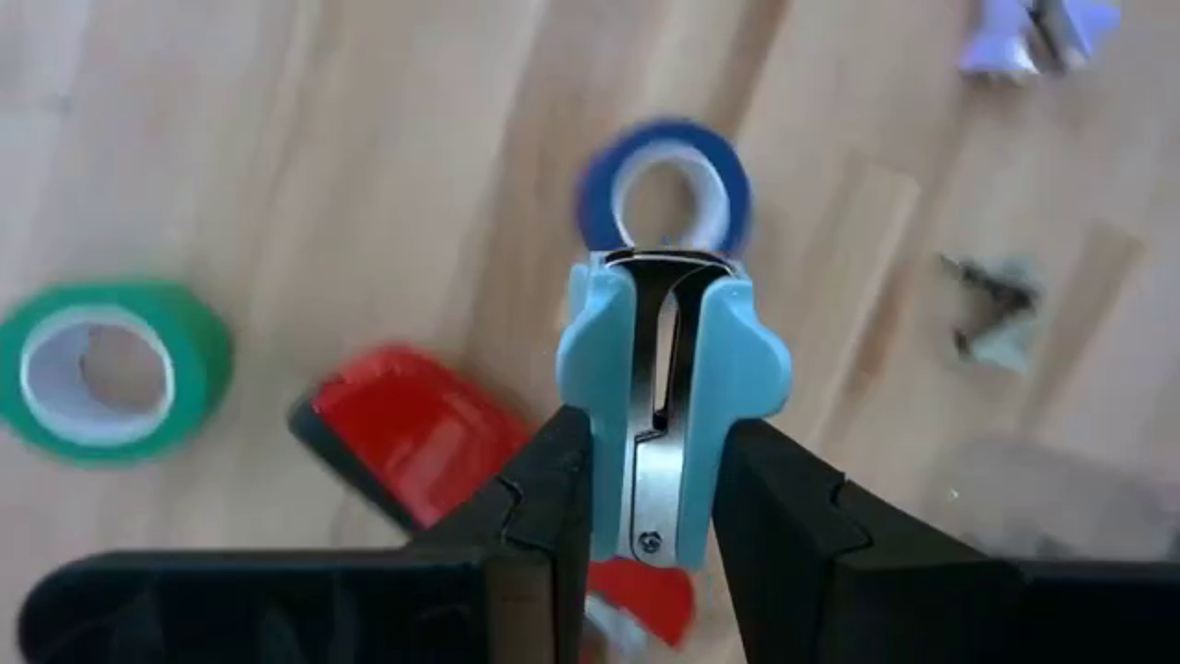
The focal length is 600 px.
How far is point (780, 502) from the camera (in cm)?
7.0
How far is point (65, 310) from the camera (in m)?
0.183
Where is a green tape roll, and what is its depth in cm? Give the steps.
Pixel: (93, 432)
Endpoints: (116, 283), (116, 462)
Size in pixels = 462 - 283 = 179 px
Real size ≈ 5.8 cm
Depth = focal length * real size / size in pixels = 600 * 5.8 / 179 = 19.4 cm
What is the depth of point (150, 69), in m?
0.196
